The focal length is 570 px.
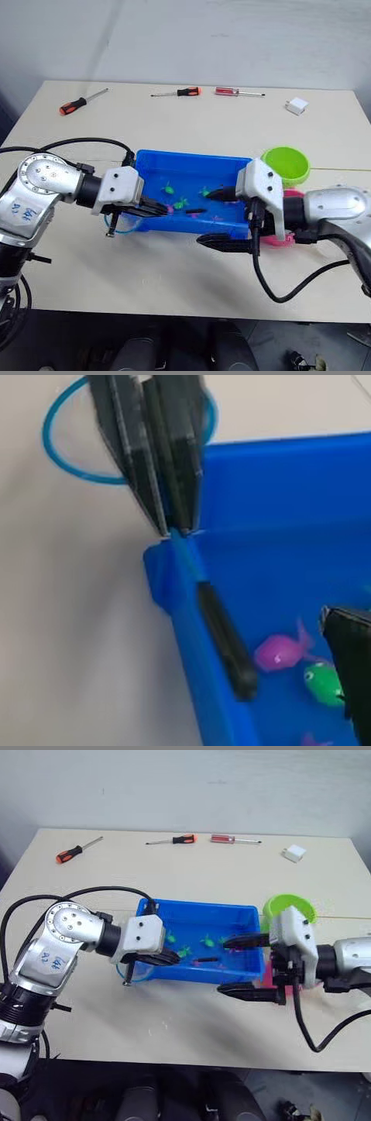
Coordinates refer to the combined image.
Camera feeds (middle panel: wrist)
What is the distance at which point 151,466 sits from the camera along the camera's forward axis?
17.1cm

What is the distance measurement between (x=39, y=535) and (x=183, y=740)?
0.159 m

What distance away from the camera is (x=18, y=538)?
0.351 m

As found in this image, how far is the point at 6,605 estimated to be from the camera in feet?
1.047

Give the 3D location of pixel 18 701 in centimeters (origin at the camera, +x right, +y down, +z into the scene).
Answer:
(-8.5, 7.2, 28.1)

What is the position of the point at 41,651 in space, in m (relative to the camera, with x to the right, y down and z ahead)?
(-0.078, 0.050, 0.302)

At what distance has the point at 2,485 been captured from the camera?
377 mm

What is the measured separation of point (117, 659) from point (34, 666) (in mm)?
45

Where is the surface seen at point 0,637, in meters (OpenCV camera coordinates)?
(-0.102, 0.042, 0.305)

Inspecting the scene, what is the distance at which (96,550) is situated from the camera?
351 millimetres

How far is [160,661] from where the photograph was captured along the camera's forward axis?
30.3 centimetres

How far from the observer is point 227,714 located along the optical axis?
0.690 feet

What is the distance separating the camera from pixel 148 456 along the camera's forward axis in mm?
171

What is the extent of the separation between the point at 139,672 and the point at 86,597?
0.189 feet

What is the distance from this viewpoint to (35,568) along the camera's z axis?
339mm

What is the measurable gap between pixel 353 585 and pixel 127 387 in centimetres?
20.7

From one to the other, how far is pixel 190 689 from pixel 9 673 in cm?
9.5
